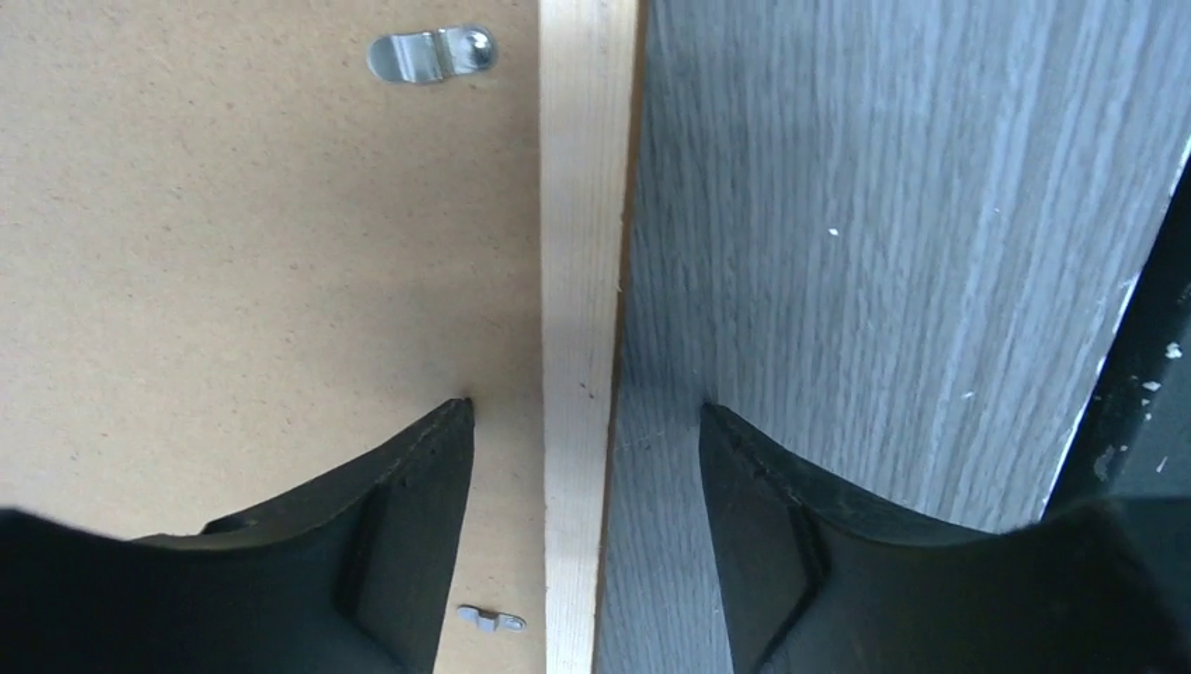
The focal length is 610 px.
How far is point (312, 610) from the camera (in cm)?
6.4
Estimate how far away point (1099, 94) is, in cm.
10.2
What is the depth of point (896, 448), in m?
0.149
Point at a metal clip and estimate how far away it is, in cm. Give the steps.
Location: (436, 55)
Endpoints: (368, 64), (495, 47)
Apparent size = √((495 - 368)² + (64 - 47)²) = 128 px
True size ≈ 2.4 cm
Depth = focal length × true size / apparent size = 610 × 2.4 / 128 = 11.4 cm
